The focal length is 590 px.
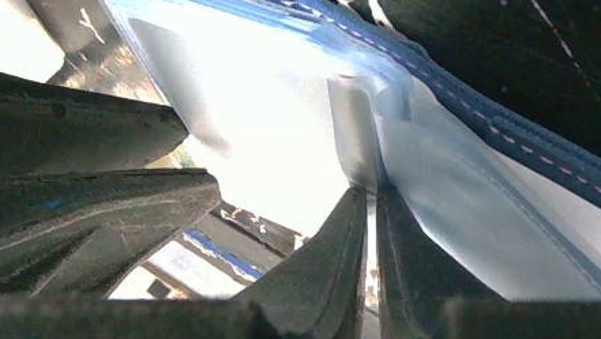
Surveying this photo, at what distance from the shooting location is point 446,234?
119 mm

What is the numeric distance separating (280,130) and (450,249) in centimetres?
4.7

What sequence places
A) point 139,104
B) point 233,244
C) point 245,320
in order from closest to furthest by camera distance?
point 245,320
point 139,104
point 233,244

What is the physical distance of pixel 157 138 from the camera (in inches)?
6.60

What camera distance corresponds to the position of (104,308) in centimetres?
3.6

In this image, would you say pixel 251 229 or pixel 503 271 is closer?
pixel 503 271

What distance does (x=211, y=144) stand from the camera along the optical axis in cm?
16.7

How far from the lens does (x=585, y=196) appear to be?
0.09 m

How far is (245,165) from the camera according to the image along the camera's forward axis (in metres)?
0.17

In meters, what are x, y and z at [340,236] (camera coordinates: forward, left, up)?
(0.106, -0.007, -0.012)

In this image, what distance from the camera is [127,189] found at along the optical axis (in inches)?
5.38

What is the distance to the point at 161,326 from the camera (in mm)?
35

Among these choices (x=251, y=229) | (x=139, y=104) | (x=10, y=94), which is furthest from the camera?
(x=251, y=229)

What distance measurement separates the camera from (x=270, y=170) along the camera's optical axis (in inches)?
6.39

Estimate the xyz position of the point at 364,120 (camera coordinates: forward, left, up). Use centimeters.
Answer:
(11.3, -1.3, 1.0)

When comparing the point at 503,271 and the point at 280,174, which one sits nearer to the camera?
the point at 503,271

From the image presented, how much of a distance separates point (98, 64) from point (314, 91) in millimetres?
130

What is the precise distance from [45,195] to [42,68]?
124 mm

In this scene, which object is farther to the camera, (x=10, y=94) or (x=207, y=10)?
(x=10, y=94)

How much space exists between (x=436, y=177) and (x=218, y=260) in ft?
1.08

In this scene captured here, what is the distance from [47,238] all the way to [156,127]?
0.05 meters

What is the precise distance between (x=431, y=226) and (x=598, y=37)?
5.8cm

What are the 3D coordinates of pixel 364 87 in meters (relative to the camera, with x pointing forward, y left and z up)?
(0.105, -0.012, 0.015)
